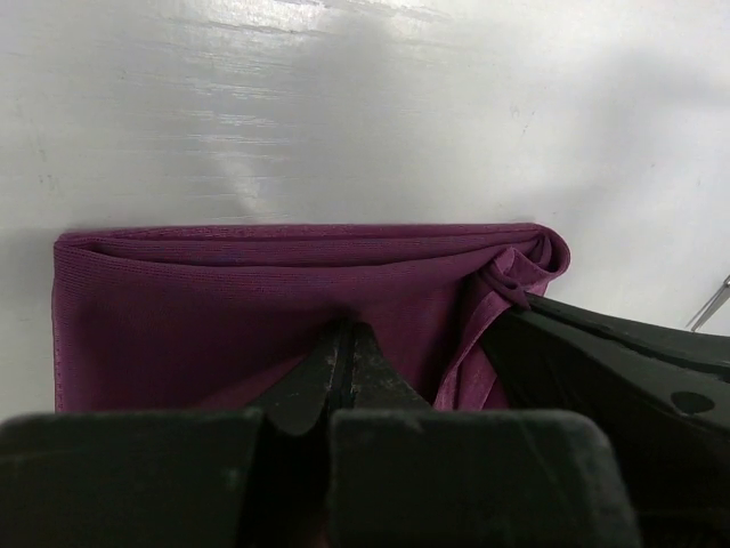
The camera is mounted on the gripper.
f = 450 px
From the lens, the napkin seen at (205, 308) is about 113 millimeters away.
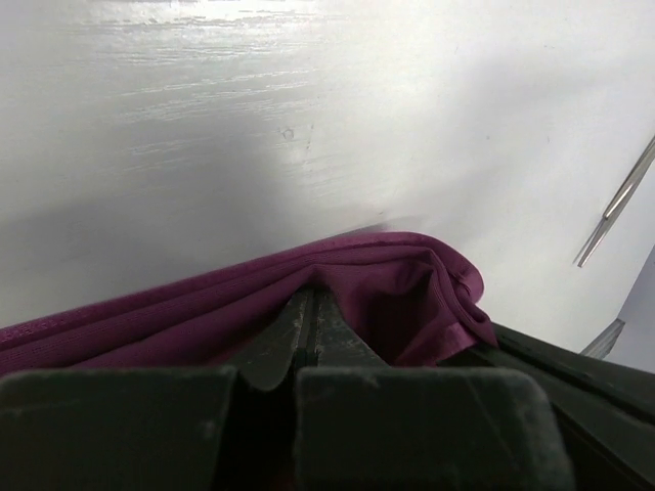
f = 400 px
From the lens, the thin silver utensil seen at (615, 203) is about 351 millimeters away.
